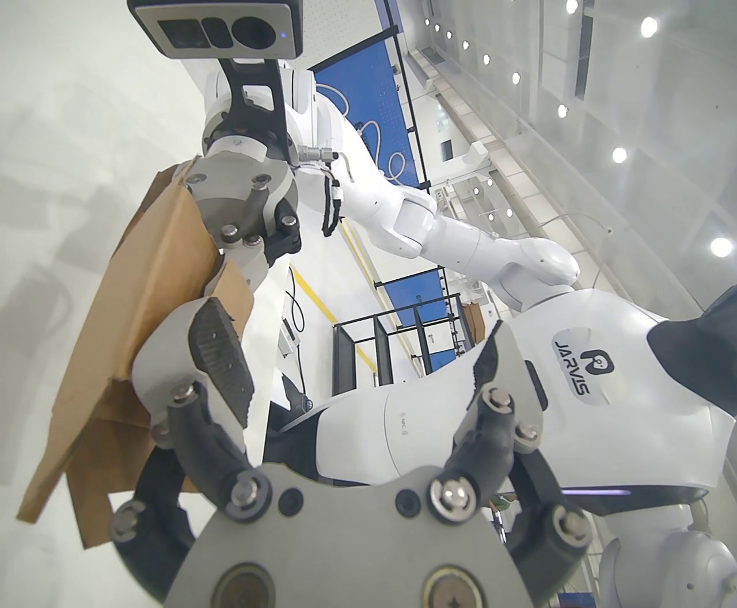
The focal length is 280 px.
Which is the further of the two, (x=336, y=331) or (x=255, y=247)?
(x=336, y=331)

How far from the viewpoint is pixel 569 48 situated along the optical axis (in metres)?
3.191

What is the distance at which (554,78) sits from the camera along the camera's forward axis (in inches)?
141.55

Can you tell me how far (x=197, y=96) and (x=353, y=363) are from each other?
7.239 ft

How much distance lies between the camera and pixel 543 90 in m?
3.871

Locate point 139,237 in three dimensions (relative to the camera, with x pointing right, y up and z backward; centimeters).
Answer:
(-8.3, 2.8, -10.4)

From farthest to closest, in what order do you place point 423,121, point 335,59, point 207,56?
point 423,121 > point 335,59 > point 207,56

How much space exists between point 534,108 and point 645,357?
5657 mm

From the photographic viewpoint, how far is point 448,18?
197.38 inches

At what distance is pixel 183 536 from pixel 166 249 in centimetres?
9.0

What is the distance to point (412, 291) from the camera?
393.4 centimetres

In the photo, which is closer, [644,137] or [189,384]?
[189,384]

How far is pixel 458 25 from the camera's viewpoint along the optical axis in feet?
16.103

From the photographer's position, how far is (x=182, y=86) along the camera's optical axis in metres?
0.427

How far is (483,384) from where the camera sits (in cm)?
8.9

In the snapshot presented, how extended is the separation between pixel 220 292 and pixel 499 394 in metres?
0.114

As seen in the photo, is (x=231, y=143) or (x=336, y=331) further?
(x=336, y=331)

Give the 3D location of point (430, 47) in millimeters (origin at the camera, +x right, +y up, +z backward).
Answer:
(1695, 5611, -5587)

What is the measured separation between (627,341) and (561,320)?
3.00 inches

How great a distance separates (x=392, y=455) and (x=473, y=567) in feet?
1.608

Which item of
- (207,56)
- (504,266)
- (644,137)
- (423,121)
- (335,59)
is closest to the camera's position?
(207,56)

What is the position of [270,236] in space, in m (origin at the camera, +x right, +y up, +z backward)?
(-0.045, 0.040, -0.152)

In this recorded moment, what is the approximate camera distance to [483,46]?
458.3cm
